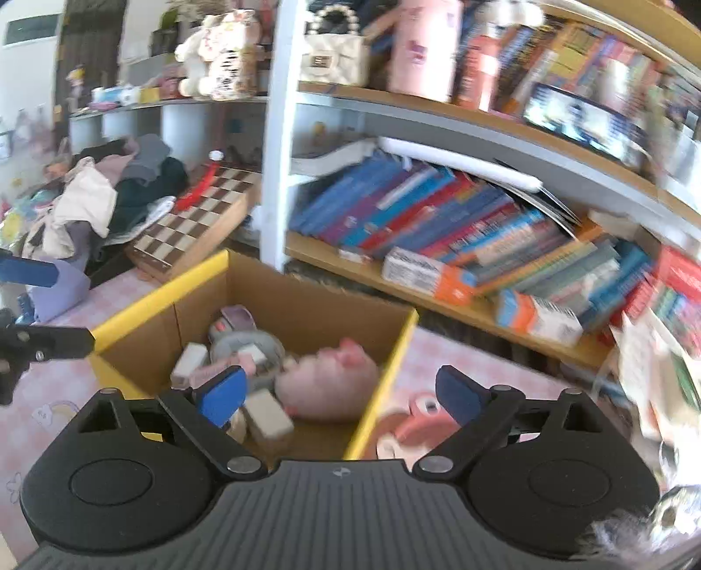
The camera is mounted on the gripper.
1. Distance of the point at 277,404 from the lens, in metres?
It's roughly 0.295 metres from the lens.
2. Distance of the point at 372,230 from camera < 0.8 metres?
yes
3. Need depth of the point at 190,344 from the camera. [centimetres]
I'd say 33.8 centimetres.
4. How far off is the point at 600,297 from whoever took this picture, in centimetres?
It's roughly 41.9 centimetres from the lens.
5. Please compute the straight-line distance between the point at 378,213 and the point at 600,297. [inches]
That's roughly 16.5 inches.
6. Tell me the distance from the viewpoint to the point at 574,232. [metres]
Somewhere near 0.413 metres.
